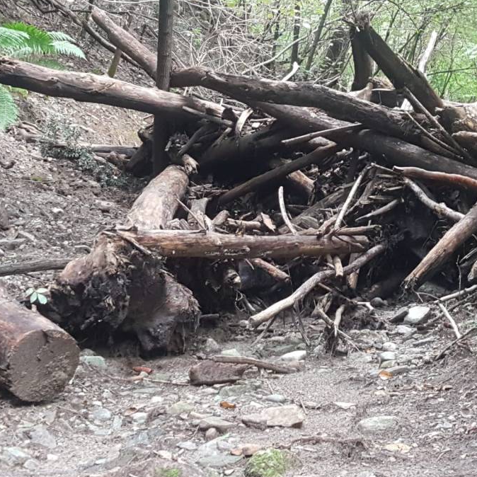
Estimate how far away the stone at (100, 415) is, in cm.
335.4
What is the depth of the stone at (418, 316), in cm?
488.3
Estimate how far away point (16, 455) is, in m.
2.785
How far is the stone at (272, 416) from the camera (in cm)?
318.8
